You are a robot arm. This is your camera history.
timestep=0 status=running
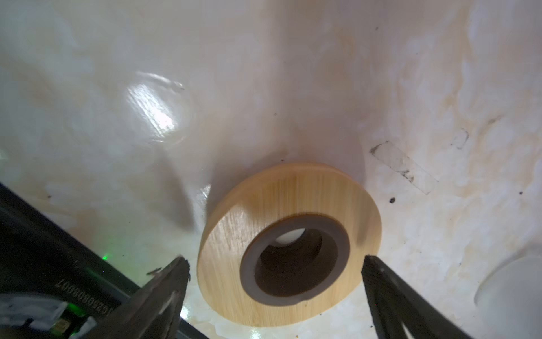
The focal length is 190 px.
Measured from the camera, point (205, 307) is 0.149 metres away.
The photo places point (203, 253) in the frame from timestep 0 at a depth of 0.086 metres.
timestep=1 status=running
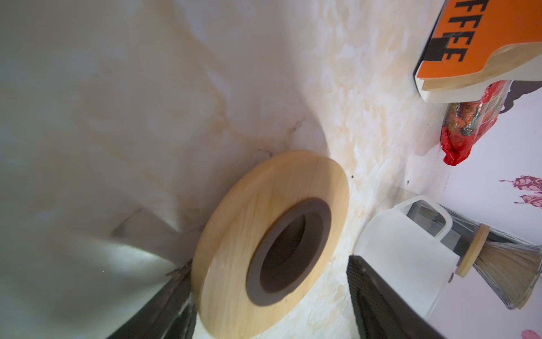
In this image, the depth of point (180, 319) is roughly 0.077 metres.
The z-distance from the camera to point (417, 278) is 0.198 metres.
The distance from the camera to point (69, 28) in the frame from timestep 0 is 0.069 metres.
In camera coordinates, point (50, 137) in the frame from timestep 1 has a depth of 0.053 metres.
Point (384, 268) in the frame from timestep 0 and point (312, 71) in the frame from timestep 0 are 0.089 metres apart.
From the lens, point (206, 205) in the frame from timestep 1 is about 0.090 metres away.
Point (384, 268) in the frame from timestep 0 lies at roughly 0.082 metres from the camera.
